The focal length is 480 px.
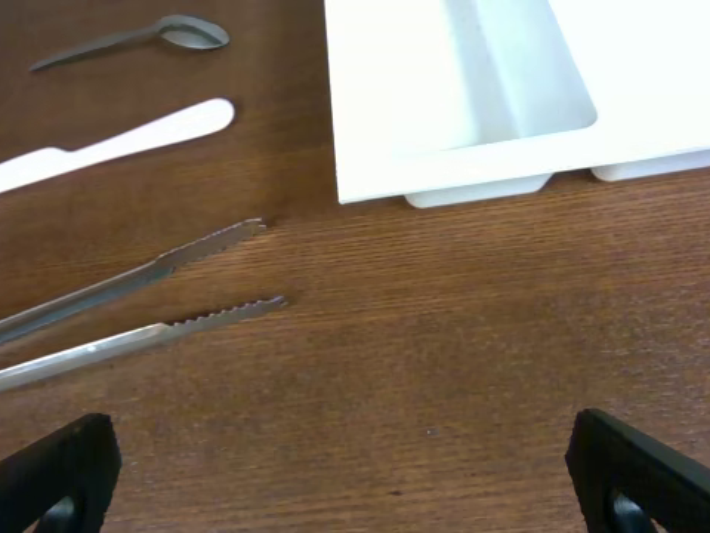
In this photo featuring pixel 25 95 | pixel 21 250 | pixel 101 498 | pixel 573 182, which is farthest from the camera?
pixel 25 95

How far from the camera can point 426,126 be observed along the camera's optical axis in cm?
23.2

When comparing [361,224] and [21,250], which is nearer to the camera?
[361,224]

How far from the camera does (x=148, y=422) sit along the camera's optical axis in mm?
185

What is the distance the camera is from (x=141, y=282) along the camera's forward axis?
0.707ft

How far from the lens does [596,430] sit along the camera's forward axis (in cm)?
8.7

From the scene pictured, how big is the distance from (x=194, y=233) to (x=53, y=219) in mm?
81

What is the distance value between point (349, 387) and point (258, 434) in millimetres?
38

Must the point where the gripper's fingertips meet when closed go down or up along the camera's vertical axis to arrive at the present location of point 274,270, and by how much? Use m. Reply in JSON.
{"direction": "up", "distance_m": 0.032}

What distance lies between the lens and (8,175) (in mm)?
259

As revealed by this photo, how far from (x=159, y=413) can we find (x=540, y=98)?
211 mm

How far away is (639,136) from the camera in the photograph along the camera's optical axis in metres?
0.16

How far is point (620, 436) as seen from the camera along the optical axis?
0.262ft

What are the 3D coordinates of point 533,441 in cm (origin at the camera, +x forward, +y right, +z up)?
(16.3, 6.0, -5.9)

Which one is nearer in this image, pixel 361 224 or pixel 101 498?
pixel 101 498

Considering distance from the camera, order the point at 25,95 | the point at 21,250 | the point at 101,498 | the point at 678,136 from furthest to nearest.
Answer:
the point at 25,95
the point at 21,250
the point at 678,136
the point at 101,498

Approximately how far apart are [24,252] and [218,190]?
0.336ft

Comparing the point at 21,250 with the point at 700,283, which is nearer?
the point at 700,283

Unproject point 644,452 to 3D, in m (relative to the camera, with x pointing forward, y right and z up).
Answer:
(0.074, 0.044, -0.029)

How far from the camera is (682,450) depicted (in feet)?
0.51

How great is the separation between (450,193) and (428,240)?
2.2 cm

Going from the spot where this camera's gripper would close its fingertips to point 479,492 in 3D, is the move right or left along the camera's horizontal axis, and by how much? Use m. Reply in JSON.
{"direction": "right", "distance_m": 0.044}

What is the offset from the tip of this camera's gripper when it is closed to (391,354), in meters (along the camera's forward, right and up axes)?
(0.089, 0.016, 0.000)

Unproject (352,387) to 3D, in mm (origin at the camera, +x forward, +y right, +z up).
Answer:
(180, -1, -45)

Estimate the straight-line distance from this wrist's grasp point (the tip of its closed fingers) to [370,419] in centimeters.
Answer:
8.2

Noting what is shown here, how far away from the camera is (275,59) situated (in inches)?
10.69

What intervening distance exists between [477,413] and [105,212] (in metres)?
0.20
